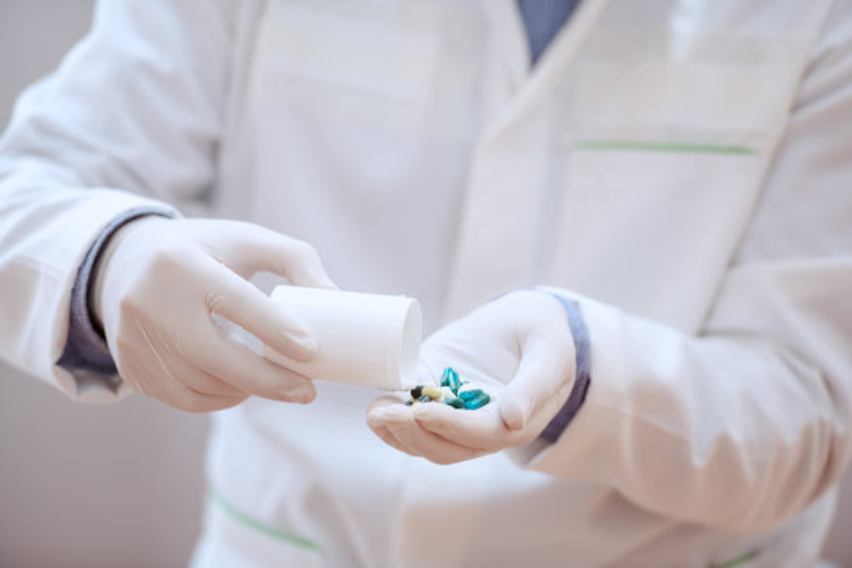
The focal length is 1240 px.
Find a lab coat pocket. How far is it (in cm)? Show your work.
Position in the image: (653, 224)
Opposite edges: (554, 254), (758, 193)
Size in the image = √((758 - 554)² + (254 - 193)²) = 213 px
True size ≈ 14.8 cm
Distance = focal length × true size / size in the image = 1240 × 14.8 / 213 = 86.2 cm
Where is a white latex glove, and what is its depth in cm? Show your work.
Position in the image: (183, 305)
Opposite edges: (98, 273), (316, 349)
Size in the image = √((316 - 98)² + (349 - 273)²) = 231 px
True size ≈ 12.4 cm
Distance = focal length × true size / size in the image = 1240 × 12.4 / 231 = 66.6 cm
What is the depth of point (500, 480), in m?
0.84
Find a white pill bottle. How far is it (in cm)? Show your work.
Position in the image: (355, 336)
Opposite edges: (270, 297), (418, 354)
Size in the image = √((418 - 270)² + (354 - 297)²) = 159 px
True size ≈ 8.2 cm
Distance = focal length × true size / size in the image = 1240 × 8.2 / 159 = 63.9 cm
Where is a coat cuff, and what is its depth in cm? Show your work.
Position in the image: (81, 322)
Opposite edges: (79, 388), (117, 216)
Size in the image = √((117 - 79)² + (388 - 216)²) = 176 px
True size ≈ 10.6 cm
Distance = focal length × true size / size in the image = 1240 × 10.6 / 176 = 74.7 cm
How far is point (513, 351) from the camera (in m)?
0.69
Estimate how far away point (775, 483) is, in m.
0.80
